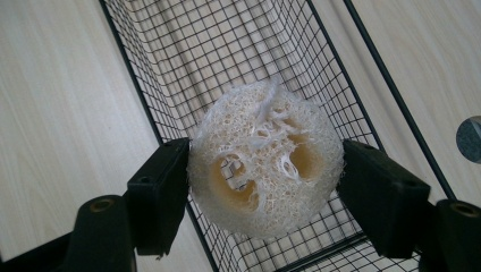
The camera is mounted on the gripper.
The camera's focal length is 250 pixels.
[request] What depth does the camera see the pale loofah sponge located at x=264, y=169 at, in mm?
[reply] 80 mm.
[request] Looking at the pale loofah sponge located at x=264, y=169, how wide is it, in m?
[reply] 0.049 m.
